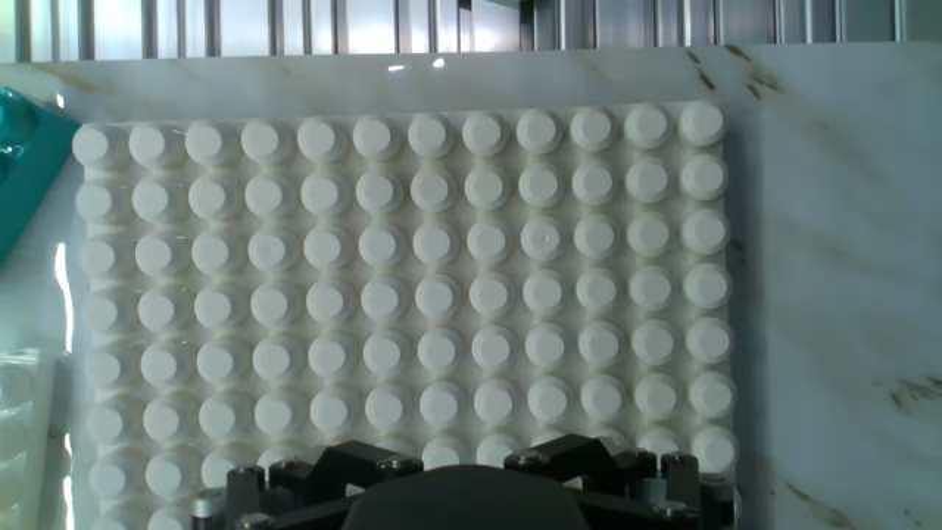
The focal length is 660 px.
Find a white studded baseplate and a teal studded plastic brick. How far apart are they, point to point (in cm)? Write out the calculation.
White studded baseplate: at (423, 284), depth ≈ 38.8 cm
Teal studded plastic brick: at (37, 131), depth ≈ 38.3 cm
Offset in the image plane ≈ 23.8 cm
Depth offset = 38.8 - 38.3 = 0.5 cm
Distance = √(offset in the image plane² + depth offset²) = √(23.8² + 0.5²) = 23.8 cm
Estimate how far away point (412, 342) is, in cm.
39.6
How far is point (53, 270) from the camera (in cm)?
41.9
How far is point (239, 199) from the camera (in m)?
0.388
